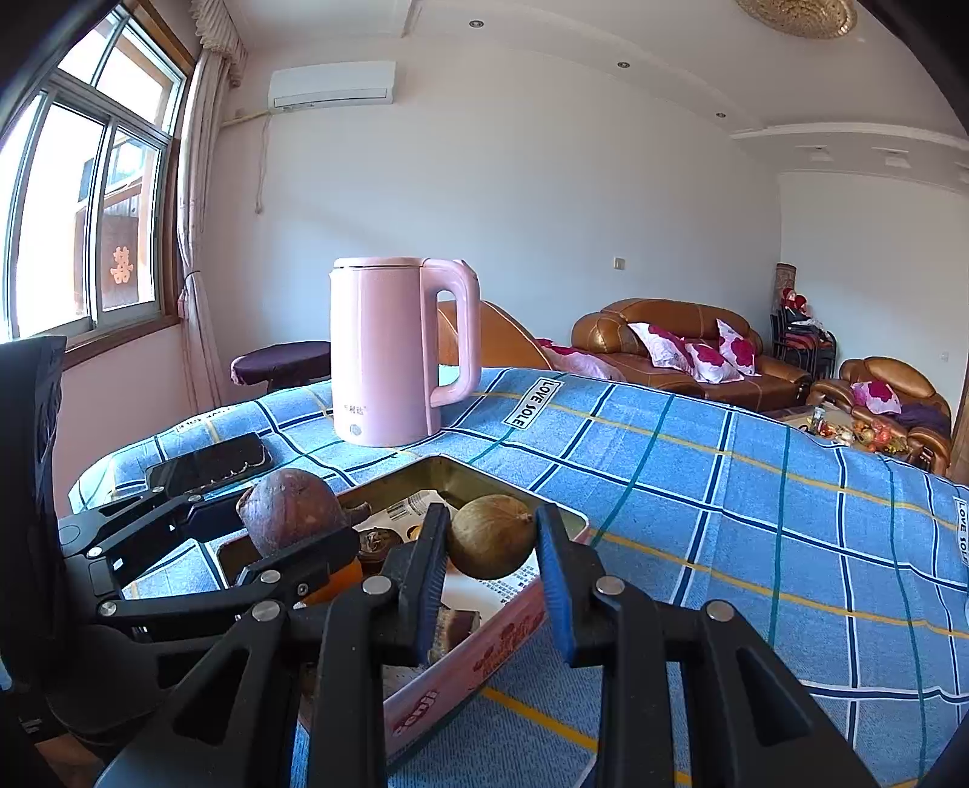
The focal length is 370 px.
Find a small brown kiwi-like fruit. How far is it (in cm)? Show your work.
Location: (492, 531)
Edge pixels: (491, 494), (491, 579)
Span in the image = 579 − 494 = 85 px
True span ≈ 2.6 cm
Distance = focal length × true span / span in the image = 370 × 2.6 / 85 = 11.3 cm
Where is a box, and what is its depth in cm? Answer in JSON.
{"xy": [432, 693], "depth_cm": 12.6}
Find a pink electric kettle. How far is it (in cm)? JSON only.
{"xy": [388, 395], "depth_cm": 40.5}
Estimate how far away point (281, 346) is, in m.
1.91
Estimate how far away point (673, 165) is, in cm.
236.6
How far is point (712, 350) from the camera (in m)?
2.30
